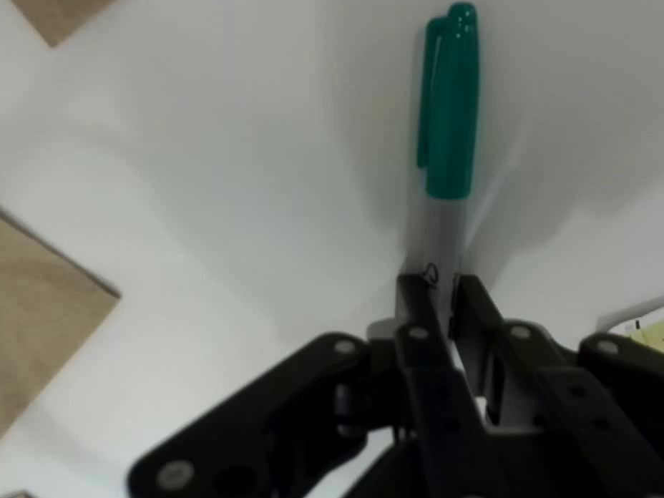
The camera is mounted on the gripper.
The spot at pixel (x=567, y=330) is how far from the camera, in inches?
That's 6.8 in.
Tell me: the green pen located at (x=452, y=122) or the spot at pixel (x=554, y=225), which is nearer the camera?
It's the green pen located at (x=452, y=122).
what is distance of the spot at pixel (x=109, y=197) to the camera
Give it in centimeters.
That's 14.9 cm.
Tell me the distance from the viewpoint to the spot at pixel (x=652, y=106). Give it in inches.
The camera is 5.8 in from the spot at pixel (x=652, y=106).
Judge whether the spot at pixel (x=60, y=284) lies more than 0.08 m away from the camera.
Yes.
